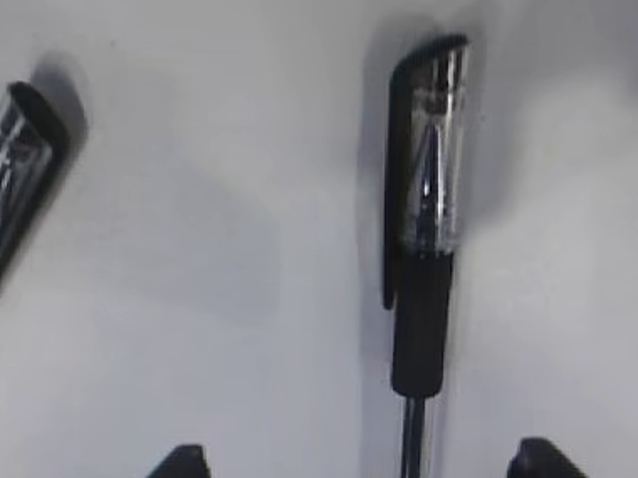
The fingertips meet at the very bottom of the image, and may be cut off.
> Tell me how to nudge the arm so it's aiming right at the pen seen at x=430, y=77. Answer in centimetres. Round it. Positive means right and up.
(+1, +5)
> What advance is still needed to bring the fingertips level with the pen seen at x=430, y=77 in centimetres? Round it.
4
